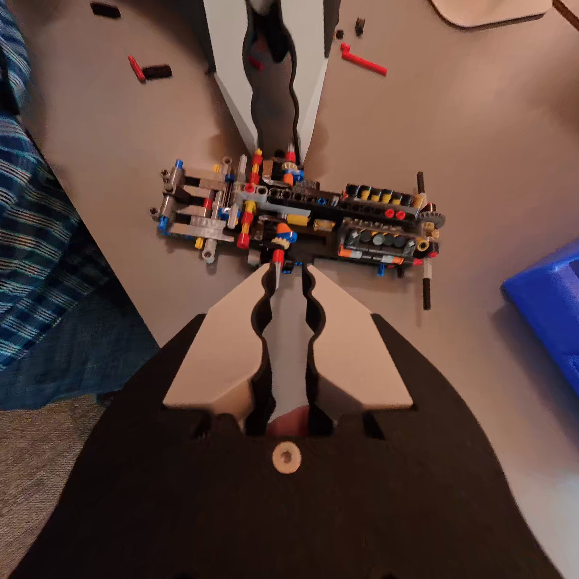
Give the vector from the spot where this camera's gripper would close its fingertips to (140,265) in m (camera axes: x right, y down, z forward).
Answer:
(-0.107, -0.002, 0.021)

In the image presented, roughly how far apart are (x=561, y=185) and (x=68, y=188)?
0.44m

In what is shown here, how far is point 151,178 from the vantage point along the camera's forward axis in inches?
7.47

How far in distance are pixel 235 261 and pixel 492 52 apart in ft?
1.22

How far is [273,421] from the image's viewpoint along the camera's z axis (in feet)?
0.53

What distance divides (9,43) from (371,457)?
32.5cm

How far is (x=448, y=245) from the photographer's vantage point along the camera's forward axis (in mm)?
210

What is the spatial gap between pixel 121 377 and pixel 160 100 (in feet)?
0.99

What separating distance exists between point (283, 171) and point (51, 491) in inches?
44.68

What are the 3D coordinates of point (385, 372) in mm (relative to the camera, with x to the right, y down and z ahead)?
(28, 25, 72)

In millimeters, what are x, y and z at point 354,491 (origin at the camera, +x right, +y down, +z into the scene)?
(12, 37, 45)

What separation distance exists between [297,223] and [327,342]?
0.12 metres

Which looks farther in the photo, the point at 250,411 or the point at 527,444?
the point at 527,444

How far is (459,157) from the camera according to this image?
0.23 m

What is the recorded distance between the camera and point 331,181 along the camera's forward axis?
0.21m

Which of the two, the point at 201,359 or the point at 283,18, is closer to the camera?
the point at 201,359

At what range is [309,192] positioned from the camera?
16.6cm

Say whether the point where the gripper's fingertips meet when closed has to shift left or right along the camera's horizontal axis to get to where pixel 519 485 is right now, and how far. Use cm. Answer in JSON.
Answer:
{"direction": "right", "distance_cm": 16.1}

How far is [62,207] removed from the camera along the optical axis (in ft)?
0.72

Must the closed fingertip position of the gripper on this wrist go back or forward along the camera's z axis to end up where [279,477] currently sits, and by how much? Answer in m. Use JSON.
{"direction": "back", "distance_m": 0.106}

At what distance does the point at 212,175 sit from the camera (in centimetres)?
18.6

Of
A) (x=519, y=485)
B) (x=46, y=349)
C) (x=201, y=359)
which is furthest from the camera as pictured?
(x=46, y=349)

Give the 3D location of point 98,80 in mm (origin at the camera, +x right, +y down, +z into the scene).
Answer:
(-160, -175, 203)

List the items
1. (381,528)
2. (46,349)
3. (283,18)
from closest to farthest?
(381,528) < (283,18) < (46,349)

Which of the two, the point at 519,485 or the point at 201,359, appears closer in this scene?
the point at 201,359

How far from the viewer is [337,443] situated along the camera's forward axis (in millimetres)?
52

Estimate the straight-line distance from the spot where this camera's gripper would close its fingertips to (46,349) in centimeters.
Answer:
27.9
